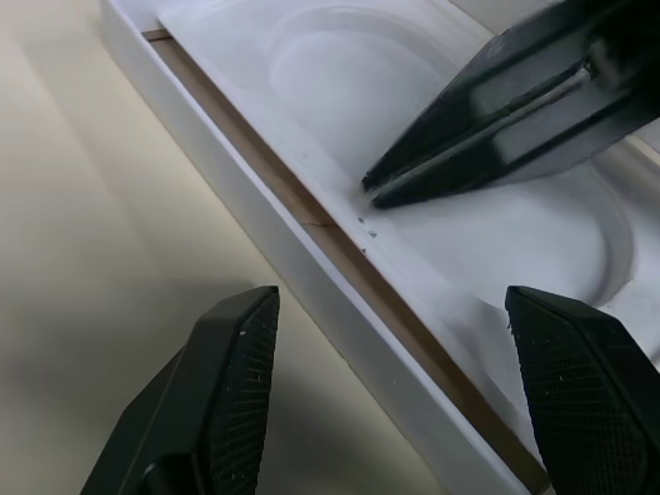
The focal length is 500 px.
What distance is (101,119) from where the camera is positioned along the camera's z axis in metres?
0.13

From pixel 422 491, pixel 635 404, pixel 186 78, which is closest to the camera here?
pixel 635 404

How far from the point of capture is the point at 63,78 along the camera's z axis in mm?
140

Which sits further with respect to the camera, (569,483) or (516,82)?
(516,82)

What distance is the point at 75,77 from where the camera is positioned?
0.14 metres

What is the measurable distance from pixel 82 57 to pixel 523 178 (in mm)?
127

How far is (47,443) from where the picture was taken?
0.08 m

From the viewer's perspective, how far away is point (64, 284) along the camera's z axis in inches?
4.08

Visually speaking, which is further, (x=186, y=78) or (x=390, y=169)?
(x=186, y=78)

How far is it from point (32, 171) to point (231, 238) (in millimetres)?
49

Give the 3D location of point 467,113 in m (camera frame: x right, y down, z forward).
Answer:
(0.029, -0.028, 0.103)

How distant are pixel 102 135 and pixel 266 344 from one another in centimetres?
7.4

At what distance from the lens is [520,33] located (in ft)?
0.35

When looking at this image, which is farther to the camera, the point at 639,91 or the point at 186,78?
the point at 186,78

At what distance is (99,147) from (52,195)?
0.02m

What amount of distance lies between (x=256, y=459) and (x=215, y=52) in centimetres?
11.2

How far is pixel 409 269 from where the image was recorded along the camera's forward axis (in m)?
0.11

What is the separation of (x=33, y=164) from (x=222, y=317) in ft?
0.23

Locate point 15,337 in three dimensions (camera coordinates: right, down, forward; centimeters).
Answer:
(-5.9, 1.7, 9.5)

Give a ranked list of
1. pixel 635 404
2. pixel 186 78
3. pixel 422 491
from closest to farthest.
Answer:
pixel 635 404 < pixel 422 491 < pixel 186 78

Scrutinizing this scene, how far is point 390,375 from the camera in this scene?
98mm

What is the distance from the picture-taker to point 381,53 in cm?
17.3

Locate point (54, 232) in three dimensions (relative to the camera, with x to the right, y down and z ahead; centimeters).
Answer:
(-6.0, -0.3, 11.1)
